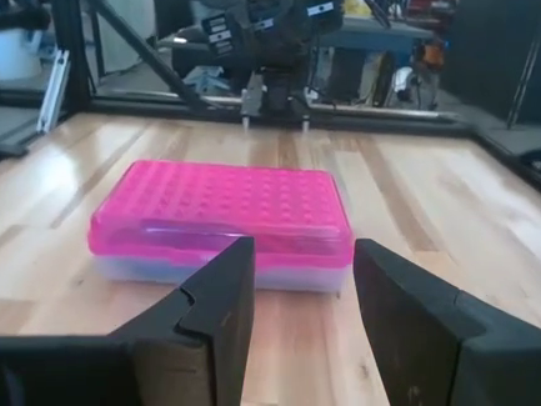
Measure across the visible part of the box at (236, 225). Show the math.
True span ≈ 20.4 cm
Edges: (91, 217), (352, 233)
Span in pixels = √((352 − 91)² + (233 − 217)²) = 261 px
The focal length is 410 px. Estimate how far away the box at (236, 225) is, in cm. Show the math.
Depth = focal length × true span / span in pixels = 410 × 20.4 / 261 = 32.0 cm
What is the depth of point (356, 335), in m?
0.302
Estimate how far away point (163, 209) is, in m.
0.324
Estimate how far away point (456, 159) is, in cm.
65.2
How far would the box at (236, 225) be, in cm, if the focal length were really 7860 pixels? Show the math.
Depth = focal length × true span / span in pixels = 7860 × 20.4 / 261 = 614.3 cm
